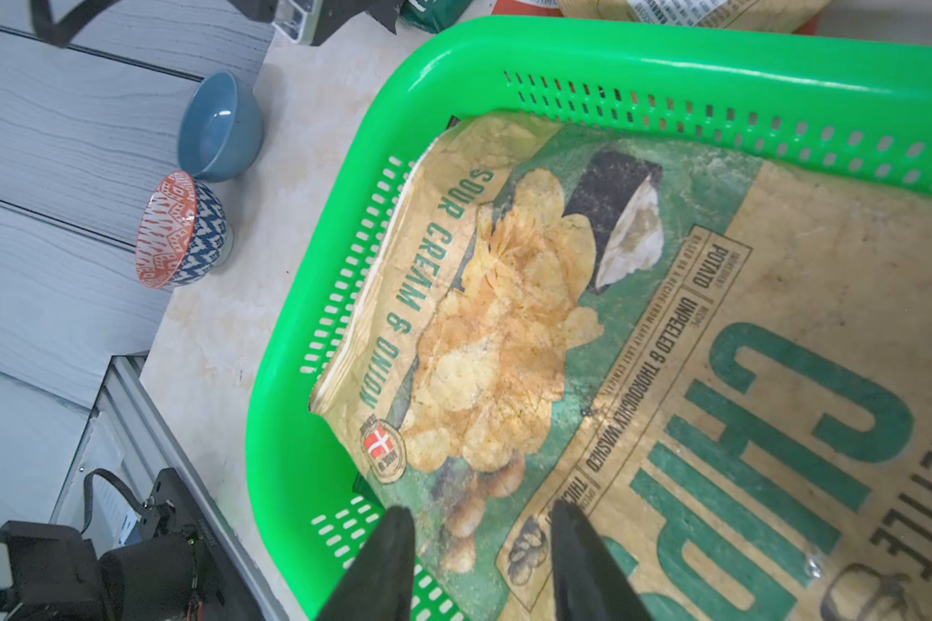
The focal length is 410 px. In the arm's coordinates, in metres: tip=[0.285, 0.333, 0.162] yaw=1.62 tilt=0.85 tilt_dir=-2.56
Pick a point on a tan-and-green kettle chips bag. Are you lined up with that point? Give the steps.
Tan-and-green kettle chips bag: pixel (729, 364)
Where the gripper would land, going straight down: (583, 464)
Offset right in the picture ≈ 0.053 m
Offset up in the picture ≈ 0.034 m
Picture right, in the arm's axes = (cos(yaw), sin(yaw)) = (cos(1.62), sin(1.62)) = (-0.049, 0.999)
Picture up, in the arm's axes = (-sin(yaw), cos(yaw)) = (-0.999, -0.049)
Move = offset right × picture right + offset up × picture up = 0.053 × (-0.049, 0.999) + 0.034 × (-0.999, -0.049) = (-0.037, 0.051) m
Target = tip + move = (0.285, 0.333) + (-0.037, 0.051) = (0.248, 0.384) m
Length of the move = √((-0.037)² + 0.051²) = 0.063 m
Lined up (within 0.02 m)? 0.063 ≥ 0.02, so no
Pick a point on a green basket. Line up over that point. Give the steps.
Green basket: pixel (729, 63)
Where the gripper would land, going straight down: (583, 464)
Offset right in the picture ≈ 0.064 m
Offset up in the picture ≈ 0.124 m
Picture right, in the arm's axes = (cos(yaw), sin(yaw)) = (cos(1.62), sin(1.62)) = (-0.049, 0.999)
Picture up, in the arm's axes = (-sin(yaw), cos(yaw)) = (-0.999, -0.049)
Move = offset right × picture right + offset up × picture up = 0.064 × (-0.049, 0.999) + 0.124 × (-0.999, -0.049) = (-0.127, 0.058) m
Target = tip + move = (0.285, 0.333) + (-0.127, 0.058) = (0.158, 0.391) m
Length of the move = √((-0.127)² + 0.058²) = 0.140 m
Lined up to begin with (within 0.02 m)? 0.140 ≥ 0.02, so no
